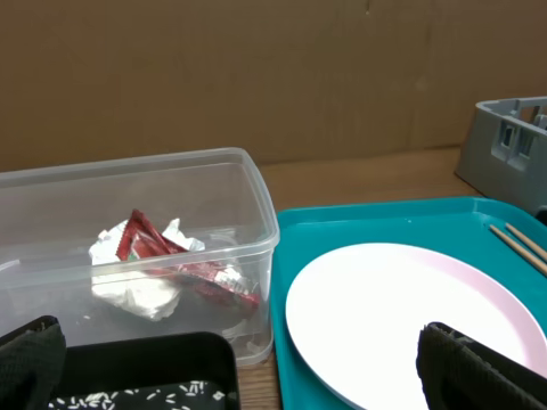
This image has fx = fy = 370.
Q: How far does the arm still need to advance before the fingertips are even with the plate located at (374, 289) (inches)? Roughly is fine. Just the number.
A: 8
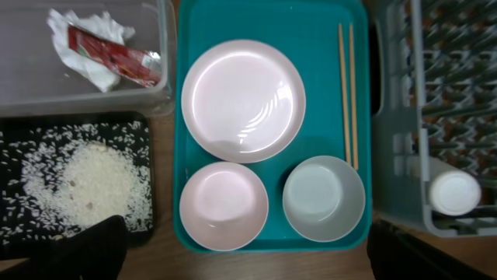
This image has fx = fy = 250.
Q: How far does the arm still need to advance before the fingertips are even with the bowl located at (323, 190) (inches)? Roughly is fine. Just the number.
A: 10
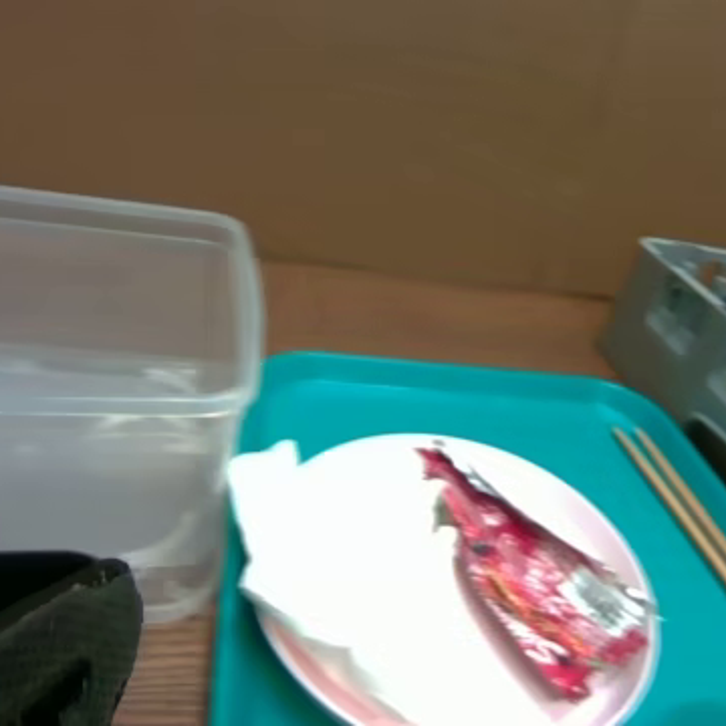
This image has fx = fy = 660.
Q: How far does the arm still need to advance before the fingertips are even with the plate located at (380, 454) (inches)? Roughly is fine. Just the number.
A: 9
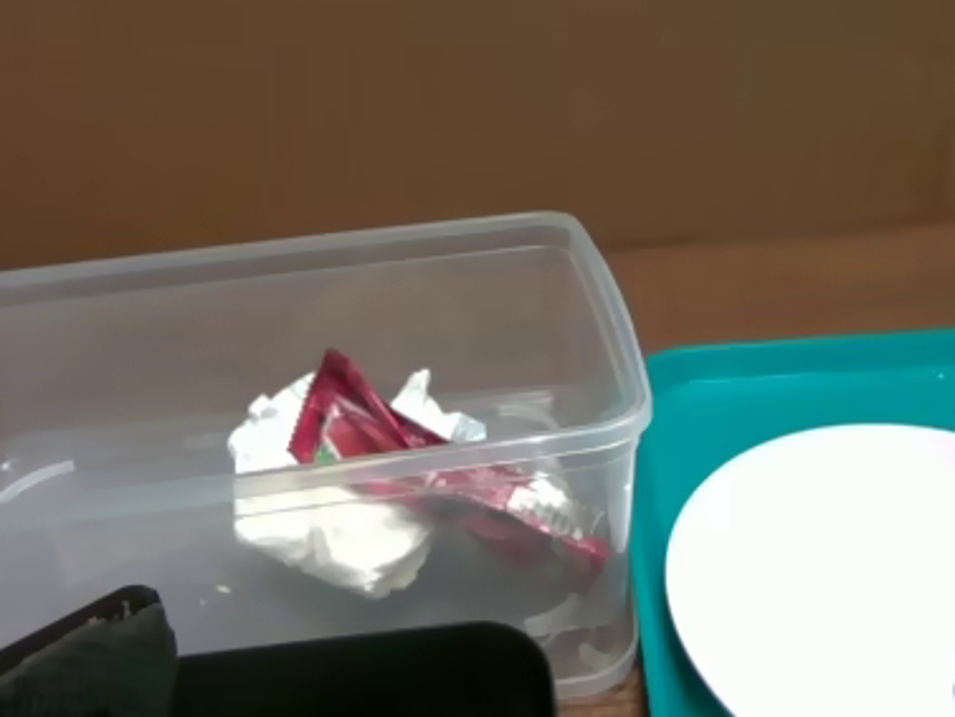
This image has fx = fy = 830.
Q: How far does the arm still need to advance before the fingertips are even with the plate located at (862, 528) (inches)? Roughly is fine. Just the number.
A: 8
